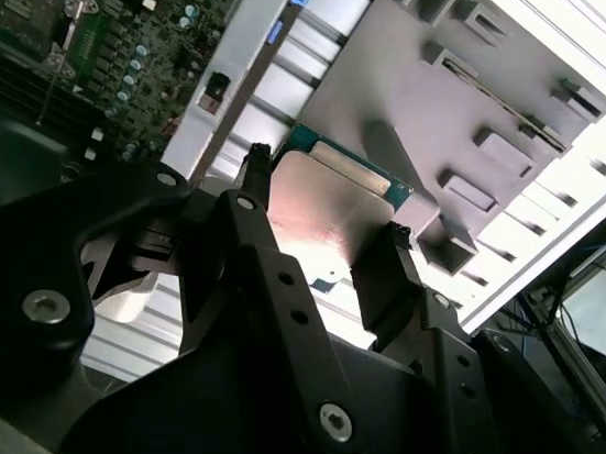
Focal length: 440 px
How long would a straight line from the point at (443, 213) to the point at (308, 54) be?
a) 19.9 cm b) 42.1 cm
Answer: a) 19.9 cm
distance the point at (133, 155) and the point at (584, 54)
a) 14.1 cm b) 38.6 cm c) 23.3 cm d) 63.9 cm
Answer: b) 38.6 cm
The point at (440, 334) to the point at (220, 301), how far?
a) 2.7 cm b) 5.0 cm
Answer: b) 5.0 cm
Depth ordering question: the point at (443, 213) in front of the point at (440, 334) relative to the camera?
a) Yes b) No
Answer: b) No
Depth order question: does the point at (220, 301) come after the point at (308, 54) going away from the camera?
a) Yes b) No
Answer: b) No
